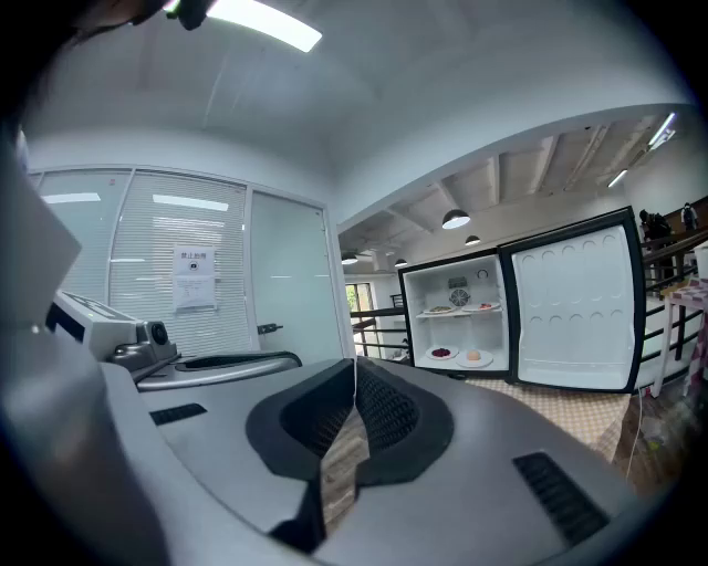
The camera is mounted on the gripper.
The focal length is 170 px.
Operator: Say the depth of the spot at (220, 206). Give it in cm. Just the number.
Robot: 115.9
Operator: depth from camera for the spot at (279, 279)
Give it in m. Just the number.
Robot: 1.477
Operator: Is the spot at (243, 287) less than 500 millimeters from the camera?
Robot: No.
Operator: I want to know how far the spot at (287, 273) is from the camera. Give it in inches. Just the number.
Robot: 61.0
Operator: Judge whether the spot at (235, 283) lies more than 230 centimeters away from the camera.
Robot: No.
